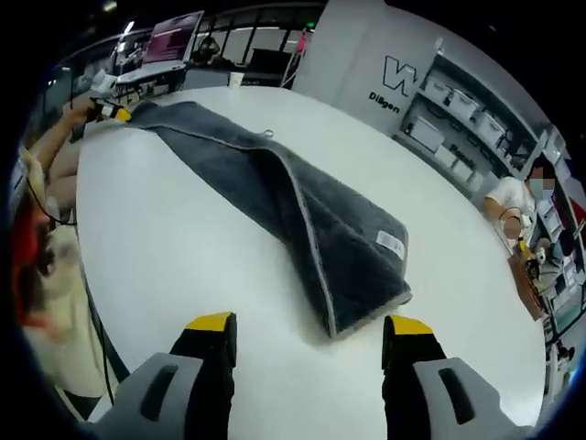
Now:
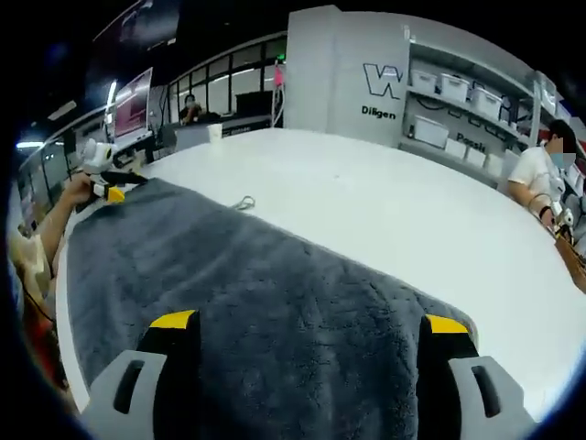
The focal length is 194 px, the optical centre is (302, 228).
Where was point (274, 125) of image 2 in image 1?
[283, 85]
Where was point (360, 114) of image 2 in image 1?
[367, 98]
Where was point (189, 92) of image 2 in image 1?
[208, 34]
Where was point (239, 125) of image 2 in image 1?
[249, 77]
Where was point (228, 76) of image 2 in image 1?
[252, 28]
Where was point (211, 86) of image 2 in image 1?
[232, 34]
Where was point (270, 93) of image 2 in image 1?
[288, 55]
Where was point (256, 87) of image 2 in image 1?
[276, 46]
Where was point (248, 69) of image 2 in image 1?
[274, 26]
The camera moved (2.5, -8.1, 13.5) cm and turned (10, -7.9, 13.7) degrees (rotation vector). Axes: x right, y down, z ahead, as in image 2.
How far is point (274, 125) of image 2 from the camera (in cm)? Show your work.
Match in image 1: (283, 85)
Lens distortion: too large to triangulate
Estimated depth ≈ 252.0 cm
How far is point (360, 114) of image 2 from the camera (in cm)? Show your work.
Match in image 1: (367, 98)
Lens distortion: too large to triangulate
Estimated depth ≈ 215.7 cm
